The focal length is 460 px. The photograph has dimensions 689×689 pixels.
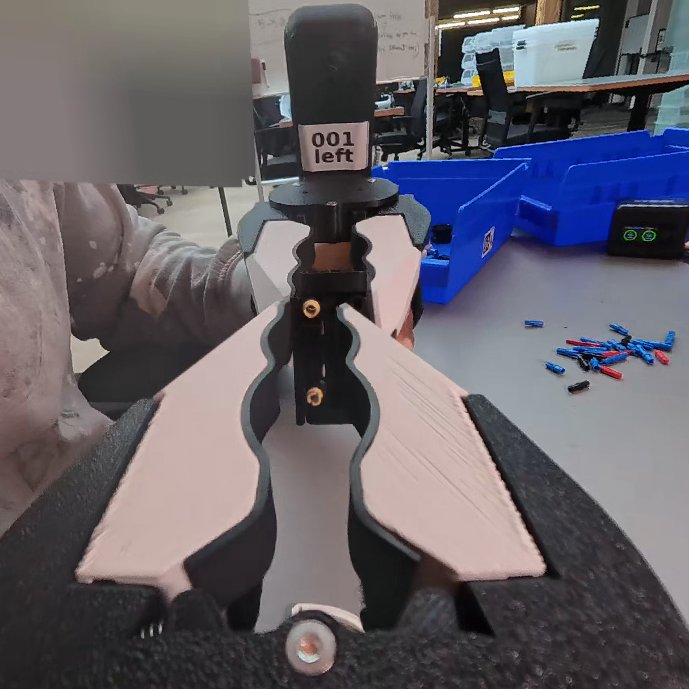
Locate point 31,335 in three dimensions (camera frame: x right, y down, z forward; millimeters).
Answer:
(-178, -5, 248)

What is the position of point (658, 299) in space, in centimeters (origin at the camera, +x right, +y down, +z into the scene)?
(30.4, -4.3, 46.8)

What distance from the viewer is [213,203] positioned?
14.027 ft

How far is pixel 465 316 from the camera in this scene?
46.8 cm

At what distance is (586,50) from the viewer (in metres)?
3.992

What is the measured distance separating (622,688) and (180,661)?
0.164 ft

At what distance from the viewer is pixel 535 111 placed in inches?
131.52

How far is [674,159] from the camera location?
1.893 ft

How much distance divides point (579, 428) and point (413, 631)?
0.969 ft

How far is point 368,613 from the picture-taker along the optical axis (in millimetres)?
208

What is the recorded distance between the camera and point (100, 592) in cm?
5.8

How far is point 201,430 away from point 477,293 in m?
0.469

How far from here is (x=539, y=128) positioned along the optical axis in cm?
343.4

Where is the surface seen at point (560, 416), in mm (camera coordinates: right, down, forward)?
(147, 50, 324)

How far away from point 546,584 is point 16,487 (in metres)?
0.253

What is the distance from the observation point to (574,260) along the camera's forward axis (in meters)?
0.578
